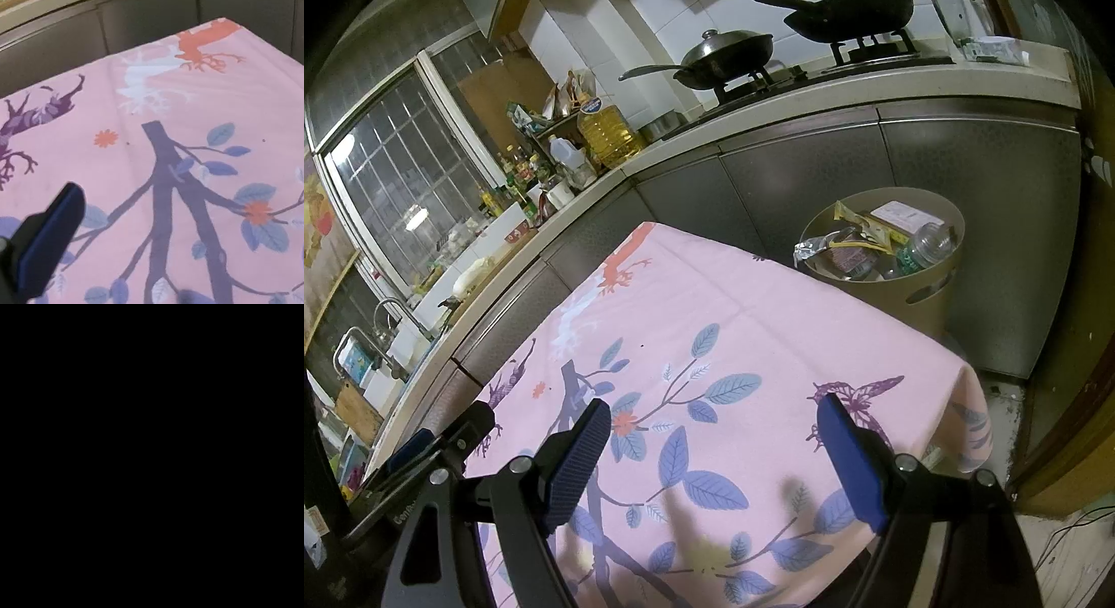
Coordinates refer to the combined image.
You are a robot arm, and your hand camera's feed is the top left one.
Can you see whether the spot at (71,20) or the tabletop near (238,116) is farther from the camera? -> The spot at (71,20) is further.
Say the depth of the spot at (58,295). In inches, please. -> Roughly 8.7 inches.
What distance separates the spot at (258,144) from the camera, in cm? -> Around 29.5 centimetres.
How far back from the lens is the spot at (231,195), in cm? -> Estimated at 25.9 centimetres.
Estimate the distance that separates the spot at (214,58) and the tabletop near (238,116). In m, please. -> About 0.154 metres apart.
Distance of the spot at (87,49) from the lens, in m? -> 0.725 metres or so.
